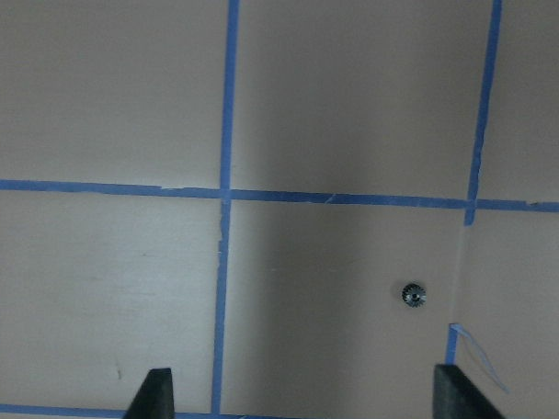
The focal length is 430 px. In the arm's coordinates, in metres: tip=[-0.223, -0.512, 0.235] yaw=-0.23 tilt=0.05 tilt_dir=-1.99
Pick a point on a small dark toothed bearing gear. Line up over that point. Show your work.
Small dark toothed bearing gear: at (413, 293)
Where the gripper would land: (282, 245)
Error right in the picture ≈ 0.121 m
Error up in the picture ≈ -0.048 m
Picture right, in the arm's axes = (cos(yaw), sin(yaw)) = (cos(-0.23), sin(-0.23)) = (0.974, -0.228)
Picture up, in the arm's axes = (-sin(yaw), cos(yaw)) = (0.228, 0.974)
Move = error right × picture right + error up × picture up = 0.121 × (0.974, -0.228) + (-0.048) × (0.228, 0.974) = (0.107, -0.074) m
Target = tip + move = (-0.223, -0.512) + (0.107, -0.074) = (-0.116, -0.586) m
Length of the move = √(0.107² + (-0.074)²) = 0.130 m
Already lined up (within 0.02 m)? 0.130 ≥ 0.02, so no
